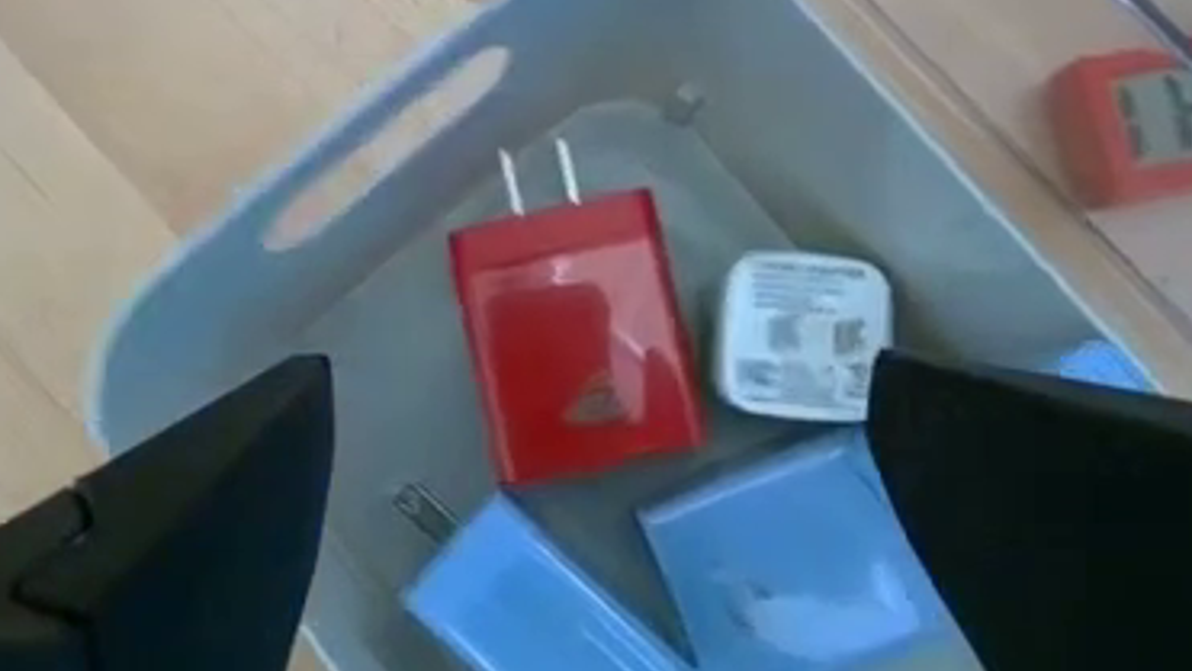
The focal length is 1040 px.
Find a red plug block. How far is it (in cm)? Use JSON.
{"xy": [570, 341], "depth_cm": 21.7}
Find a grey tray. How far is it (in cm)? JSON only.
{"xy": [265, 261], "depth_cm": 19.3}
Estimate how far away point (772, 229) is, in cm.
24.7
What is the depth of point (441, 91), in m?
0.220
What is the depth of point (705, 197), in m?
0.249
